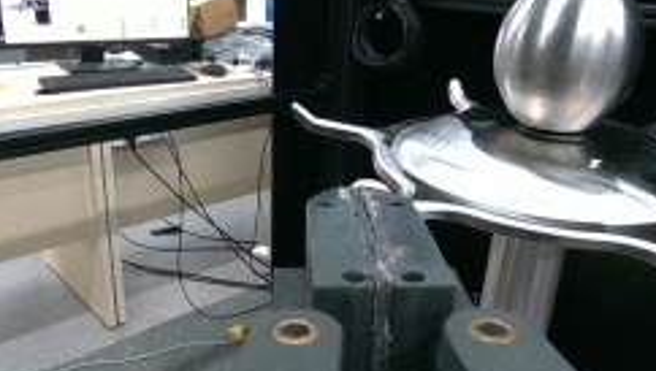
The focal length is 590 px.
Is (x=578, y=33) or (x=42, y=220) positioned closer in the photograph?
(x=578, y=33)

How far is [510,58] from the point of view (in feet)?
0.443

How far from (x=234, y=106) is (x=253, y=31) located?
91.4cm

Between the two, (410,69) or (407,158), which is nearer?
(407,158)

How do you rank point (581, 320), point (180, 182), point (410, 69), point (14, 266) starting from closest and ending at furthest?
point (581, 320), point (410, 69), point (180, 182), point (14, 266)

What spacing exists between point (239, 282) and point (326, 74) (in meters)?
0.893

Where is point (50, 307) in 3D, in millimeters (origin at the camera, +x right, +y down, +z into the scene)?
(-890, 390, 1842)

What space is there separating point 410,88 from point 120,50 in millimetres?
994

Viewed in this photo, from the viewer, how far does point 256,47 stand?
199.9 cm

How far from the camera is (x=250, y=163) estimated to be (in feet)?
6.258

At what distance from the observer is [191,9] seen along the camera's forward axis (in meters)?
1.937

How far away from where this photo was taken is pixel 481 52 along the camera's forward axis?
50.11 inches

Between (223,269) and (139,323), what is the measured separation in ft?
1.300

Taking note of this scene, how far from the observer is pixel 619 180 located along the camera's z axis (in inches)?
4.94

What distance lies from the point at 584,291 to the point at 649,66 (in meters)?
0.447

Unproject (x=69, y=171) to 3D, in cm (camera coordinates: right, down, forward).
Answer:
(-68.2, -3.6, 152.6)

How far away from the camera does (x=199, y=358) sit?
163.8cm

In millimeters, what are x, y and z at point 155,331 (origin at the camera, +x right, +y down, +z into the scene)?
(-518, 439, 1742)

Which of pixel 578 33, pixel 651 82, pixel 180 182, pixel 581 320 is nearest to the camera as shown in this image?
pixel 578 33

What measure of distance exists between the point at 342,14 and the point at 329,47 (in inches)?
3.36

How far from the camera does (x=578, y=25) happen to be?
0.128m

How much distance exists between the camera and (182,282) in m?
2.003

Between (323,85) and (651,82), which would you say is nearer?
(651,82)
